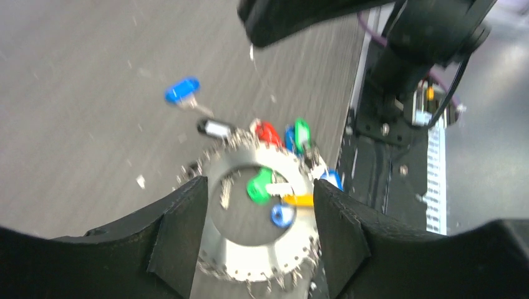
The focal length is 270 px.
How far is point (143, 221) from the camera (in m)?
0.084
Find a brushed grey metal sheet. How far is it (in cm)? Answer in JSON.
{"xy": [94, 54], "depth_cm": 35.2}
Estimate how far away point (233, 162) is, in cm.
29.7
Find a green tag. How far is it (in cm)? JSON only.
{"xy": [302, 130], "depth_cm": 31.5}
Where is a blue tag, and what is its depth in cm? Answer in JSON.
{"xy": [184, 87], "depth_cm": 33.4}
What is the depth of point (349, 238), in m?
0.086
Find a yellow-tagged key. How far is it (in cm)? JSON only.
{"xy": [298, 200], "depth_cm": 26.9}
